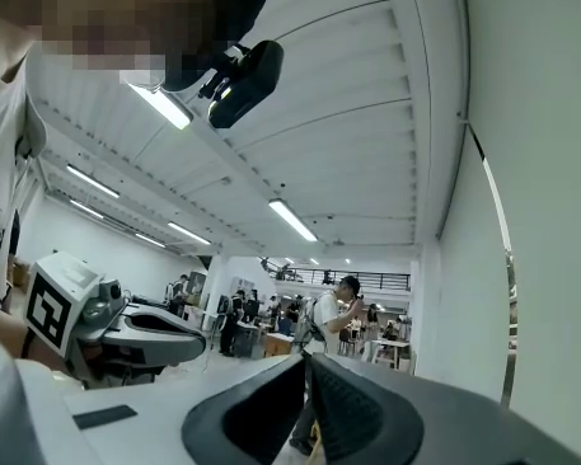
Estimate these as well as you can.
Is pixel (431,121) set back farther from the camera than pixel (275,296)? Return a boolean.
False
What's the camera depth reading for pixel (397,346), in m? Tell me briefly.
In this image, the depth of pixel (397,346) is roughly 2.78 metres.
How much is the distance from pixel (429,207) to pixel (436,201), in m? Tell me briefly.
Pixel (429,207) and pixel (436,201) sit about 0.15 metres from each other.
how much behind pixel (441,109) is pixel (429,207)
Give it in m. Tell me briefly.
Depth-wise, pixel (429,207) exceeds pixel (441,109) by 0.86 metres.
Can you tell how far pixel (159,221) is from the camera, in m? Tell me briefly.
Pixel (159,221) appears at a camera distance of 4.68 metres.
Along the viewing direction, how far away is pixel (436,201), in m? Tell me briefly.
Pixel (436,201) sits 1.67 metres from the camera.
